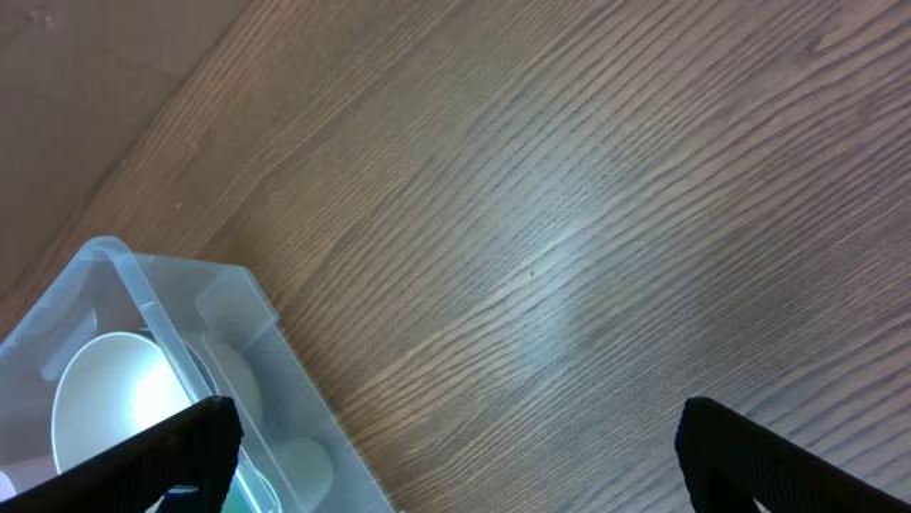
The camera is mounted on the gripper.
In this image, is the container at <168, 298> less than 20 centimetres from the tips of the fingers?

no

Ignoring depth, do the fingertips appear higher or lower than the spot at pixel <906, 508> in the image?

higher

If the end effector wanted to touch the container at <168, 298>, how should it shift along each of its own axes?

21.0 centimetres to the left, 9.8 centimetres down, 22.1 centimetres forward

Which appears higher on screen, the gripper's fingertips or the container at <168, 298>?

the container at <168, 298>

